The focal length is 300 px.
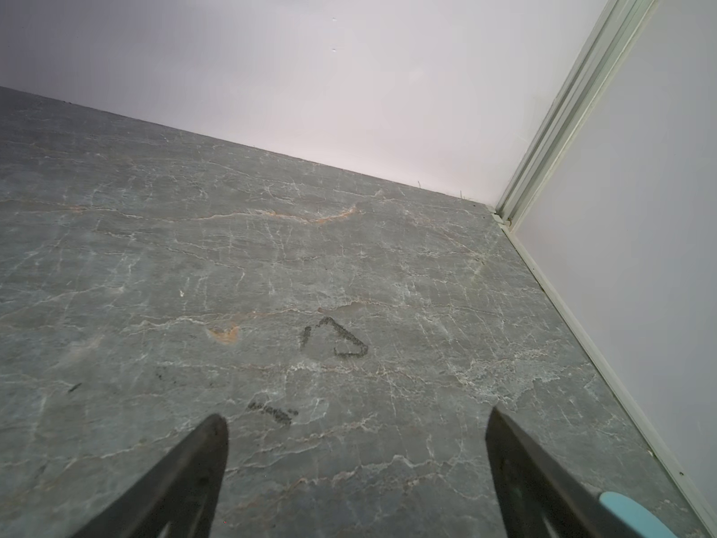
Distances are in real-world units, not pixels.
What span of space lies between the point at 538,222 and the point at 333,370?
0.425m

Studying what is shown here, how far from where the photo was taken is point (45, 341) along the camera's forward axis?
6.79 inches

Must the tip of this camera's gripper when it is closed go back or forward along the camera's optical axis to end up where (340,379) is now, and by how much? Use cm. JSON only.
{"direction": "forward", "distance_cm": 10.6}

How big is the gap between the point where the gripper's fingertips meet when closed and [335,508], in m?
0.085

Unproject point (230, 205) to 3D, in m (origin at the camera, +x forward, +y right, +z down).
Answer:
(0.314, -0.135, -0.064)

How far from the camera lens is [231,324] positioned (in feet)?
0.694

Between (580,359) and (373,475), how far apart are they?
0.727 feet

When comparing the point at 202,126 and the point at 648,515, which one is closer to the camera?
the point at 648,515

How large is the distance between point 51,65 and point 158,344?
44.9cm

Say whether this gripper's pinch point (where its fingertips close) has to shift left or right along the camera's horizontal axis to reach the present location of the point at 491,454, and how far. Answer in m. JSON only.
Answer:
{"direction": "right", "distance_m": 0.041}

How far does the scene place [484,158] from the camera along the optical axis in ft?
1.591

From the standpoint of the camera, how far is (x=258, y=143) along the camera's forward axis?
0.453 meters

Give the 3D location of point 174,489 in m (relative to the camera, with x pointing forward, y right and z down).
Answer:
(0.078, -0.047, 0.052)

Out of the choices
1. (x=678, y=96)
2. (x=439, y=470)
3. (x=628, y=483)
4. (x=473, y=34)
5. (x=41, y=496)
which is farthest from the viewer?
(x=473, y=34)

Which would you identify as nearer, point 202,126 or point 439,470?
point 439,470

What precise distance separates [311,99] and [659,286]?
0.459m

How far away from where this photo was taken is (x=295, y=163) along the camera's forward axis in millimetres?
424

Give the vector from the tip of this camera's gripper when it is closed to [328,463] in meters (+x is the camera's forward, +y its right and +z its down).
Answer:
(0.070, -0.014, 0.050)

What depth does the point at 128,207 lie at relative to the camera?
27.1 cm

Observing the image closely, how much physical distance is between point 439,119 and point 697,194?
295 mm

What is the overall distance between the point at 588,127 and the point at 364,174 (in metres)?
0.317

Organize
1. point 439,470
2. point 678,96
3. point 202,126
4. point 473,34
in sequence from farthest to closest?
point 202,126 > point 473,34 > point 678,96 > point 439,470

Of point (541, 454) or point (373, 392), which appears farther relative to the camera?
point (373, 392)

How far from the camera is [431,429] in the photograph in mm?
194

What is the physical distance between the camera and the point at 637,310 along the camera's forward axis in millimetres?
323

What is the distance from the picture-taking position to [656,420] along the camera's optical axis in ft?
0.967

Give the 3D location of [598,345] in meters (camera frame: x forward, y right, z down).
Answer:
(0.359, 0.281, 0.083)
